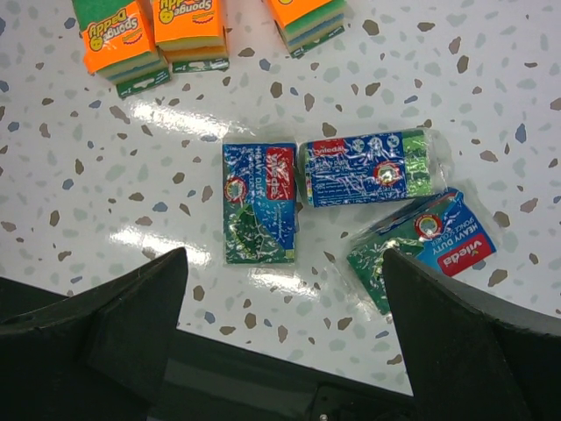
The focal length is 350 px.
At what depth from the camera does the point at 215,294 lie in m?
0.412

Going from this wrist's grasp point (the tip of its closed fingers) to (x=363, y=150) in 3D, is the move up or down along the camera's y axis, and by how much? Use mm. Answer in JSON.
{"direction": "up", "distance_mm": 80}

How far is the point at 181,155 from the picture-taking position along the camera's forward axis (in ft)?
1.347

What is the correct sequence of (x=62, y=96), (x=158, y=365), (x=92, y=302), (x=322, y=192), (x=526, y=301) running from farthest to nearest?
(x=62, y=96), (x=526, y=301), (x=322, y=192), (x=158, y=365), (x=92, y=302)

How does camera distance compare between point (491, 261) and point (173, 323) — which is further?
point (491, 261)

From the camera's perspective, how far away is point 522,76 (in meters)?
0.385

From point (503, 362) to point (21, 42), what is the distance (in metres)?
0.564

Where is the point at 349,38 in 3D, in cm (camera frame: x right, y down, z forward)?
(7.1, -20.5, 39.5)

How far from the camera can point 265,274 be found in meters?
0.408

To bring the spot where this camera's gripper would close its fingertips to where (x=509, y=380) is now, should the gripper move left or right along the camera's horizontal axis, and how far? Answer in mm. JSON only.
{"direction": "right", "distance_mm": 44}

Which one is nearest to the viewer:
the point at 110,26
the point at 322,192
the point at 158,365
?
the point at 158,365

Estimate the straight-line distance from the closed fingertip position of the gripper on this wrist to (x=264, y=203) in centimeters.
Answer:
19.4

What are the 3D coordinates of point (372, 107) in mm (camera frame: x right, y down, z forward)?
(98, -125, 396)

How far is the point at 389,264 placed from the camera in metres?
0.140

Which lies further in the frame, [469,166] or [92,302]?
[469,166]

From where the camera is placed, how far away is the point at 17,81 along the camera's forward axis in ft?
1.379

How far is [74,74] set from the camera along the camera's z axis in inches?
16.37

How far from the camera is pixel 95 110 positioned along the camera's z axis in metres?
0.415

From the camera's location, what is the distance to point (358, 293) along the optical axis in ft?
1.320

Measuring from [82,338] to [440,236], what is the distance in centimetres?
31.8

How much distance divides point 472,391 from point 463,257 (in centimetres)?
28.3

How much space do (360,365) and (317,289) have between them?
4.04 inches

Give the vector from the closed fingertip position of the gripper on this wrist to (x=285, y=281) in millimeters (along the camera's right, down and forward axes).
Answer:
(-1, 59, 258)

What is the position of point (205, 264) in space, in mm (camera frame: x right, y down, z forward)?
(-98, 58, 412)

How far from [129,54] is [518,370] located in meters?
0.416

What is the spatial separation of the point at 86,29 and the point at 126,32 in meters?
0.046

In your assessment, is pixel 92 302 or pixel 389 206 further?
pixel 389 206
